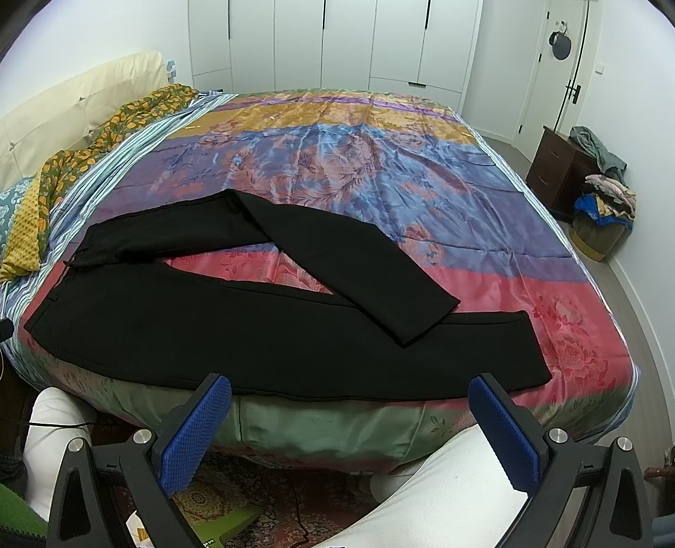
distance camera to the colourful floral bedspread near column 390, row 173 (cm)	69
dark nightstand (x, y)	column 557, row 173
